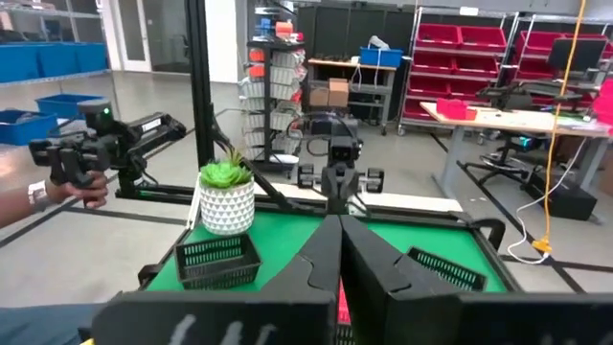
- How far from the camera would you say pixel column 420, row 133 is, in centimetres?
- 434.5 centimetres
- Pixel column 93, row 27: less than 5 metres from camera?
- Yep
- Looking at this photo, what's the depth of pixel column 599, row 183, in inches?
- 117.4 inches
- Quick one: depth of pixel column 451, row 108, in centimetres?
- 231.2 centimetres
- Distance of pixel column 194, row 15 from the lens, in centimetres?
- 70.8 centimetres
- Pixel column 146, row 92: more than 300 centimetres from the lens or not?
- Yep
